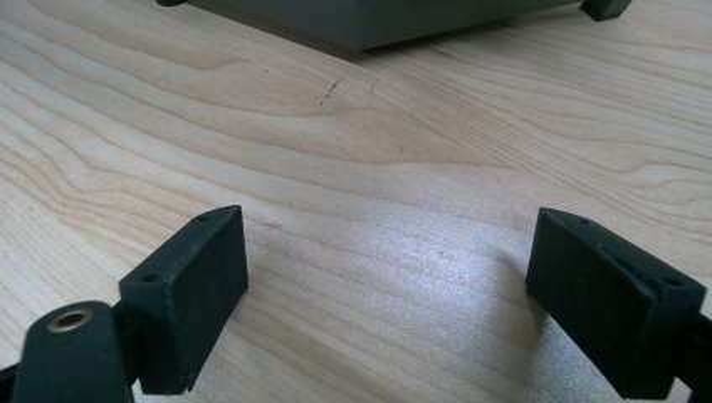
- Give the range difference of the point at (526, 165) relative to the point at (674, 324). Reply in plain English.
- The point at (526, 165) sits 4 in further back.
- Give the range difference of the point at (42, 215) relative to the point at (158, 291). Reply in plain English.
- The point at (42, 215) sits 3 in further back.
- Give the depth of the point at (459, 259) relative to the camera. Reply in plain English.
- That's 6 in.
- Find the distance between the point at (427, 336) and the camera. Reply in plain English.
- It's about 5 in away.
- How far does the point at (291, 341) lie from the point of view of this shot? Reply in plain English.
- The point at (291, 341) sits about 5 in away.
